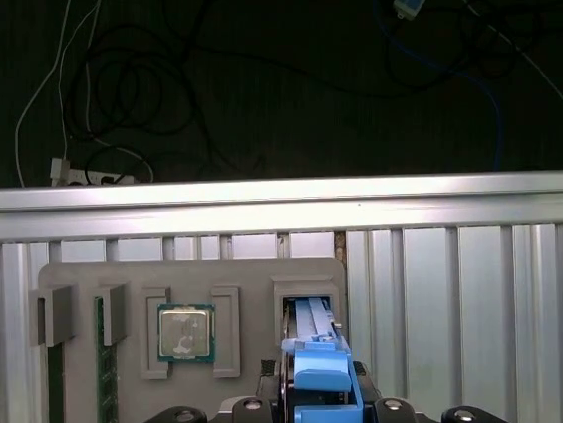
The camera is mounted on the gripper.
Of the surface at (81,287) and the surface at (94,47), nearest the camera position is the surface at (81,287).
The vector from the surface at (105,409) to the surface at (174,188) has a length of 149mm.
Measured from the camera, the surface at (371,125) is 1109mm away.
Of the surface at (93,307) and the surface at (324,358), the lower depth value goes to the surface at (324,358).
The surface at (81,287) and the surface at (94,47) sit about 1087mm from each other.
